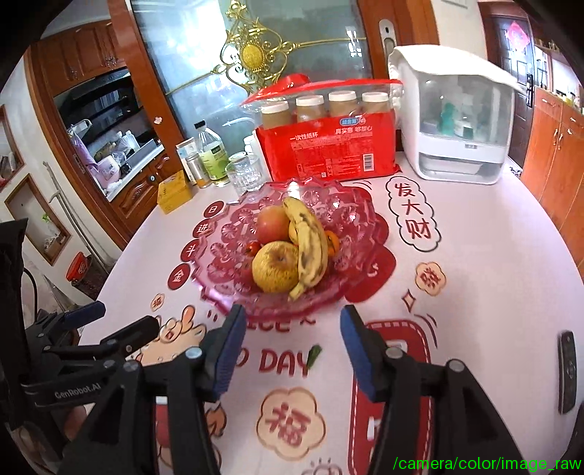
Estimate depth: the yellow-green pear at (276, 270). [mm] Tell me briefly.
About 273mm.
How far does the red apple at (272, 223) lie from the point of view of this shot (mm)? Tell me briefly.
338mm from the camera.
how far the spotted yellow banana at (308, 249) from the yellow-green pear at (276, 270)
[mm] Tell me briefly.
~48mm
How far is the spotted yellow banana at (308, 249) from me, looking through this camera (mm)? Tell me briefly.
267mm.
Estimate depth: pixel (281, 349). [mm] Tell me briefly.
Its depth is about 264mm.
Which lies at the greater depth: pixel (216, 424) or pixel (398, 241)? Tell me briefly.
Pixel (398, 241) is farther.
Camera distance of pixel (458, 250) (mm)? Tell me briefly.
It's about 289mm away.
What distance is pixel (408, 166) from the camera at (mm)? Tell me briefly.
That's 465mm.
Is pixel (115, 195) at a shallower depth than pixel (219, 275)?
No.
